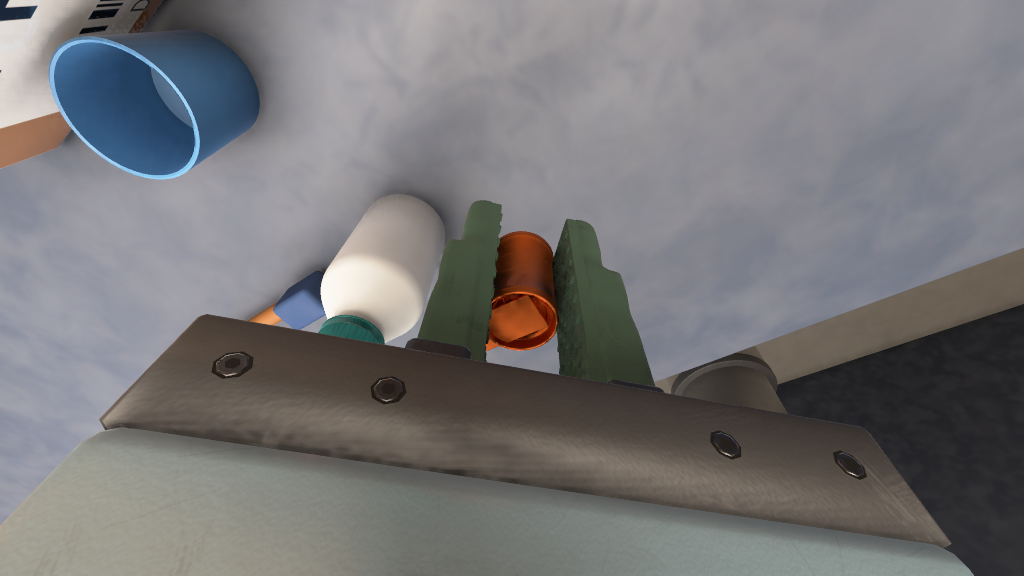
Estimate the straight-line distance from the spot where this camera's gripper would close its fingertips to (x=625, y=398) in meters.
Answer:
0.092

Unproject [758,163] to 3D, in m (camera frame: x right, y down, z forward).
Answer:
(0.147, -0.074, 0.255)

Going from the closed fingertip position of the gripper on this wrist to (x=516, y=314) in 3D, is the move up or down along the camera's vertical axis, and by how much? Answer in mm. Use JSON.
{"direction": "down", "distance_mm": 27}

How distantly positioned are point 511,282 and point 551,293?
1.3 cm

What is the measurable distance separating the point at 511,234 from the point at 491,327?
0.036 m

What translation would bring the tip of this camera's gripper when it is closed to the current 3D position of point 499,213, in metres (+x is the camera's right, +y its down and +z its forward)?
(-0.010, -0.005, -0.013)

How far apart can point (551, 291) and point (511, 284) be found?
0.014 m

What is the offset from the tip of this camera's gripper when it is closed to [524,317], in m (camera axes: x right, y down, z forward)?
(-0.002, 0.028, -0.022)

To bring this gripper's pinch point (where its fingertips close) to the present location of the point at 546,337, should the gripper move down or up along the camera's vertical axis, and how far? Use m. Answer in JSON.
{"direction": "down", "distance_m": 0.034}

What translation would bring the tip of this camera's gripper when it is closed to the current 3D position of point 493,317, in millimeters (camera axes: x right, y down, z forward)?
(-11, 28, -22)

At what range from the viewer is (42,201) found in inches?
11.24

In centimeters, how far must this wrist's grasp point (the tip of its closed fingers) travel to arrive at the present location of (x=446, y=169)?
13.3

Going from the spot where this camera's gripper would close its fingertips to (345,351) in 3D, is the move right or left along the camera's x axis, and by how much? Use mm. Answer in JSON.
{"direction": "left", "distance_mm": 30}

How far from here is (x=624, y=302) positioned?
0.112 m

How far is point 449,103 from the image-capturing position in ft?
0.789

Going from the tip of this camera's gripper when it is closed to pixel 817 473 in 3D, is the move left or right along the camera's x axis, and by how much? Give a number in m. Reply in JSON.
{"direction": "right", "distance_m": 0.040}

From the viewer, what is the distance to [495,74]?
231 mm

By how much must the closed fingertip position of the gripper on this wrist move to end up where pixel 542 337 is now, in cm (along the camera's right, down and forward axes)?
(0.4, 3.4, -1.7)

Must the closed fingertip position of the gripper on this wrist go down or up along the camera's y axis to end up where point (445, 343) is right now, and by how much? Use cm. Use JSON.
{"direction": "down", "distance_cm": 2.9}

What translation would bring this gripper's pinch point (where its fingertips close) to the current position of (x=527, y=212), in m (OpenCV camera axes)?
(0.004, -0.031, 0.127)
